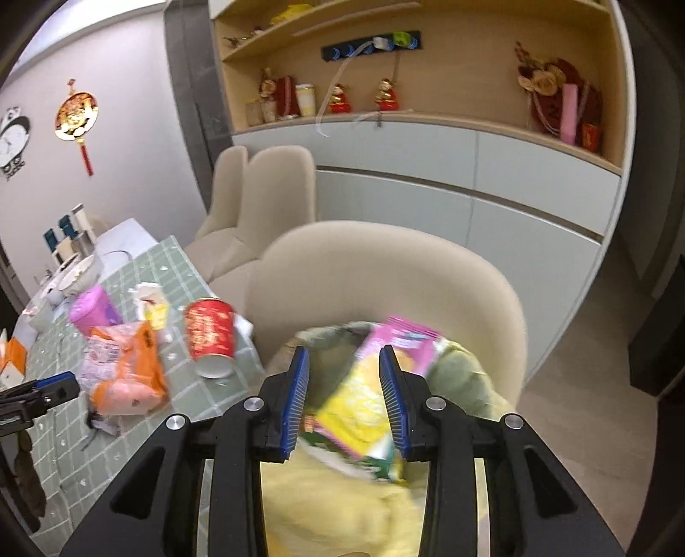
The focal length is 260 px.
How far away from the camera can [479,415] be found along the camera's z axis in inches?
7.30

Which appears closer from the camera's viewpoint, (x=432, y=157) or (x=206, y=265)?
(x=432, y=157)

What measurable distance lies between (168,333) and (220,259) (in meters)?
0.83

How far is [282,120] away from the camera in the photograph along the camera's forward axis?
1089 millimetres

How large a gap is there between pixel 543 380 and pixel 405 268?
1.18m

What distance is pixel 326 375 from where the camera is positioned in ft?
0.98

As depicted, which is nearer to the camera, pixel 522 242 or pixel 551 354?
pixel 522 242

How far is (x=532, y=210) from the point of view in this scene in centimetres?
56.3

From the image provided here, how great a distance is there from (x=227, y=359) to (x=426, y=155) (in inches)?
28.75

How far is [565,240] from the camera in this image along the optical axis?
0.53 metres

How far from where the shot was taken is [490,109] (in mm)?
667

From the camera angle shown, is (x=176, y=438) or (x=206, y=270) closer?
(x=176, y=438)

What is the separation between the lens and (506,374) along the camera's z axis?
0.23 metres

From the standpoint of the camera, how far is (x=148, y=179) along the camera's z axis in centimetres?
154.7

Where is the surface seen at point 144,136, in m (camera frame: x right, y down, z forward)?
(-1.535, -1.167, 1.351)

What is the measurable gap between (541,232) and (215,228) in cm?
155.7

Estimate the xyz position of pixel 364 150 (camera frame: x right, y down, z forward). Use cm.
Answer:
(7.2, -46.5, 80.5)

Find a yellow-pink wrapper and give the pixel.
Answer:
(377,385)
